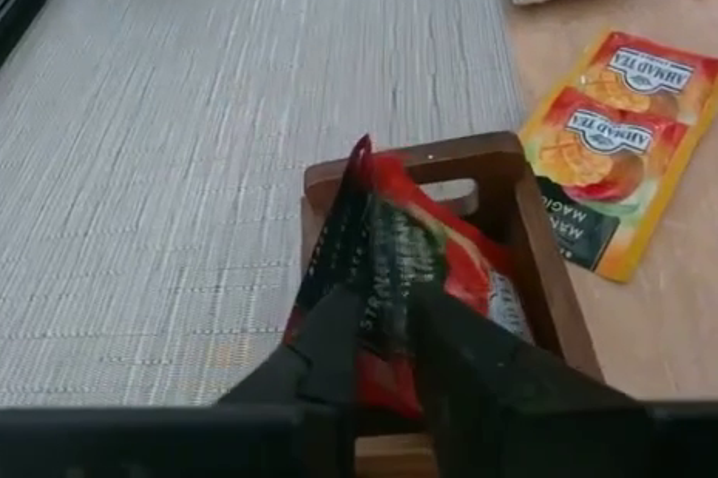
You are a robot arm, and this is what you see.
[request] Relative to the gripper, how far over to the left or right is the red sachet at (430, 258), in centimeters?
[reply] 1.6 cm right.
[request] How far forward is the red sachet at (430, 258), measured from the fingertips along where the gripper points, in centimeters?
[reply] Approx. 2.7 cm.
